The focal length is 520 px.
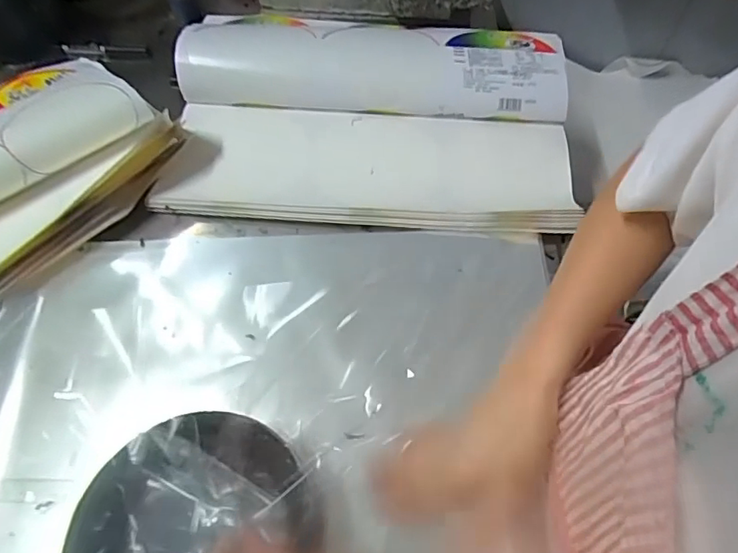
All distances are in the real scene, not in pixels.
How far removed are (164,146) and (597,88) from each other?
2.852 ft

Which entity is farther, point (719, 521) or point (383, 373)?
point (383, 373)

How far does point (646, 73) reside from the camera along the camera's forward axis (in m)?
1.018

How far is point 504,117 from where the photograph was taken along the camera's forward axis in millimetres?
654

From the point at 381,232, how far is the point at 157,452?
305 mm

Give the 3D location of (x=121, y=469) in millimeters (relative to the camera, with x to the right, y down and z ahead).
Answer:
(-192, 151, 423)

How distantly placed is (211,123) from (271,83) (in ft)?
0.303

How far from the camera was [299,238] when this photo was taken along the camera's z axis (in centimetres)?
57.9

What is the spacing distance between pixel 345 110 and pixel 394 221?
7.57 inches

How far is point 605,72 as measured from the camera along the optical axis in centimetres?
102.0

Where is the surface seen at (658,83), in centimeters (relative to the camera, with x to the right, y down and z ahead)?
(61.1, -40.9, 103.4)

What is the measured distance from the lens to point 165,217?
24.10 inches

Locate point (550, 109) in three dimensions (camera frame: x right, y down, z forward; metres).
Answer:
(0.234, -0.215, 0.644)

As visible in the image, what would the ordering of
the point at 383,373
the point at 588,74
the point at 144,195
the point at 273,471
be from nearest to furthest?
the point at 273,471 < the point at 383,373 < the point at 144,195 < the point at 588,74

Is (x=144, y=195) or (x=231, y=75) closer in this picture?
(x=144, y=195)

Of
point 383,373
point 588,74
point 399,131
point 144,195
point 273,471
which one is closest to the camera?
point 273,471

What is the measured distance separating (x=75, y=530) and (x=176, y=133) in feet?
1.386

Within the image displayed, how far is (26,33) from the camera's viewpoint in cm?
72.9

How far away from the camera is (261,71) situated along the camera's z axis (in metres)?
0.674

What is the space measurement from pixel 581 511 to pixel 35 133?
654mm

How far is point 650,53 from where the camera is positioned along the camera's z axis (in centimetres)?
98.5

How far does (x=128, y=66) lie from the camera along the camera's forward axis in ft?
2.404
